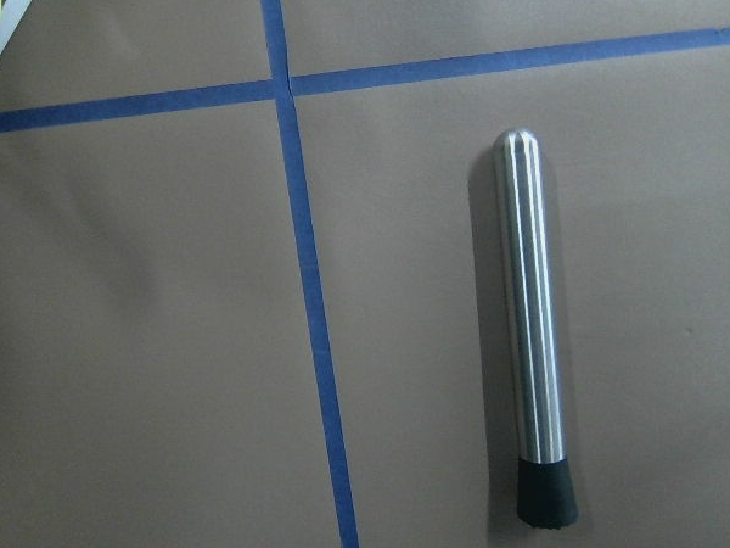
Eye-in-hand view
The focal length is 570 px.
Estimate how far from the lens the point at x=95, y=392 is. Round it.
approximately 30 centimeters
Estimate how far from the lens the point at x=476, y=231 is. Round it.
approximately 30 centimeters
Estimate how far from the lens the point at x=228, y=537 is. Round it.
approximately 31 centimeters
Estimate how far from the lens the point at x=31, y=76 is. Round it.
approximately 28 centimeters
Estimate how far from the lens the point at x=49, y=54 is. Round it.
approximately 28 centimeters
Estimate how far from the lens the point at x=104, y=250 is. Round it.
approximately 29 centimeters
